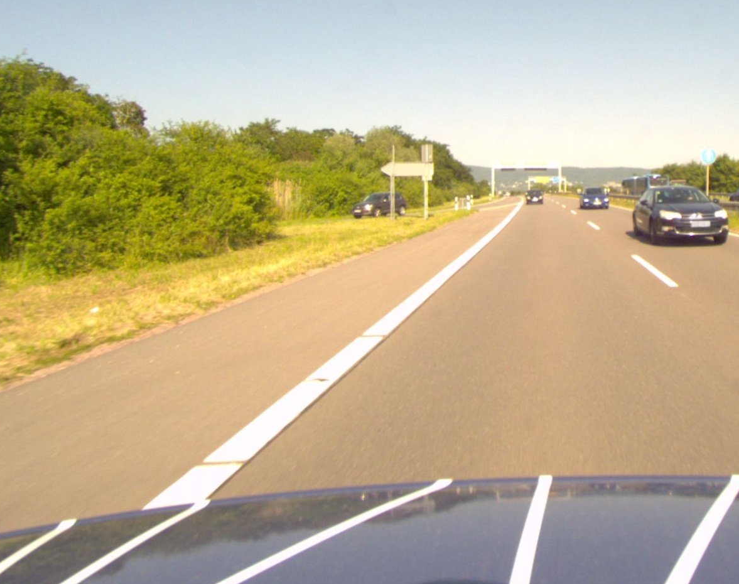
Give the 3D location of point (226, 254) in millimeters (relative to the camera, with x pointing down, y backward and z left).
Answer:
(-1137, -17814, 3601)

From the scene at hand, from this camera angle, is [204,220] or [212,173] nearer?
[204,220]

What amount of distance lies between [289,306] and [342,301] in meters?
0.76

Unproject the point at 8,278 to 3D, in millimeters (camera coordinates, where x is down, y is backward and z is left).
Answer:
(-486, -14915, 7038)

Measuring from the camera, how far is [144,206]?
16620 mm

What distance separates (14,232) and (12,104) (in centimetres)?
464

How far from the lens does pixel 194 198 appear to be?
1708 cm

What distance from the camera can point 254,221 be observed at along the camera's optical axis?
18.5 metres

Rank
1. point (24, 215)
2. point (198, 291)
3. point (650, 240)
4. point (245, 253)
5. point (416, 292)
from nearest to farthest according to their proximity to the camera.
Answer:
point (416, 292)
point (198, 291)
point (650, 240)
point (24, 215)
point (245, 253)

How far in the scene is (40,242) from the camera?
610 inches

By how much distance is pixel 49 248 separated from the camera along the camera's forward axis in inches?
575

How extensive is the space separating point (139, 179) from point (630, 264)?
12579 mm

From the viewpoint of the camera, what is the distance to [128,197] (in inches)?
652

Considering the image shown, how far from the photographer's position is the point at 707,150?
2264cm

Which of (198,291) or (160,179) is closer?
(198,291)

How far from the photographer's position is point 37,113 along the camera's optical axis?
1794 centimetres

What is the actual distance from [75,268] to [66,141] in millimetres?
4039

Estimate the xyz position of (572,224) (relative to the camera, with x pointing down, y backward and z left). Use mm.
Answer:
(-2559, -22179, -8258)

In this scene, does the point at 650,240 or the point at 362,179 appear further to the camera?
the point at 362,179

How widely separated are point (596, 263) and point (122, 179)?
1198cm

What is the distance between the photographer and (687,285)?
322 inches

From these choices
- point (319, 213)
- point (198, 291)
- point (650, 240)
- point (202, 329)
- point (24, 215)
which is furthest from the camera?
point (319, 213)

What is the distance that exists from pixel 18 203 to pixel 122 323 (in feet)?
29.4
